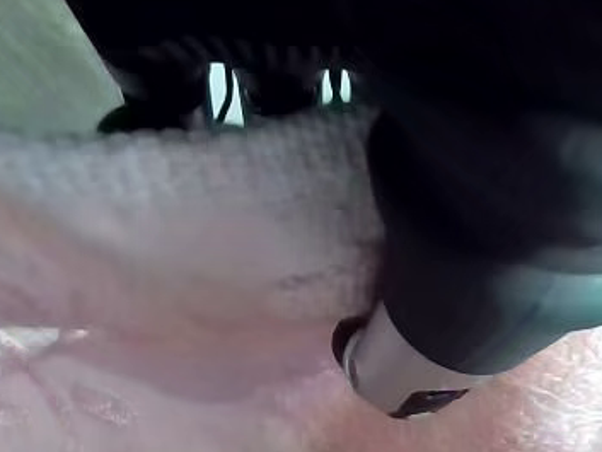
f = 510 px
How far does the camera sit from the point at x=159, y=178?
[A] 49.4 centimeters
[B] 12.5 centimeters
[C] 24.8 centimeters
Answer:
[B]
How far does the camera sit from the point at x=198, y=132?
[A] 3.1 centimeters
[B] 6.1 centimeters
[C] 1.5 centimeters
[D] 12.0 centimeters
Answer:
[D]
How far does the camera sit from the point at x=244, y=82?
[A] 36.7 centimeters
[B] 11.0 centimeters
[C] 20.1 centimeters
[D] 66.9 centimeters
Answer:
[B]
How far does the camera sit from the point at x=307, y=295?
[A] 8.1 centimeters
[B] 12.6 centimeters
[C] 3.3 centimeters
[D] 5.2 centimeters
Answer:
[B]
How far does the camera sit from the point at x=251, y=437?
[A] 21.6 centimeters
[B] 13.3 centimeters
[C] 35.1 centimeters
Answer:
[B]
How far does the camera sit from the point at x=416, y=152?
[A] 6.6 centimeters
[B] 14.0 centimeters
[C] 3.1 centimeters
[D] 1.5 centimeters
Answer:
[A]
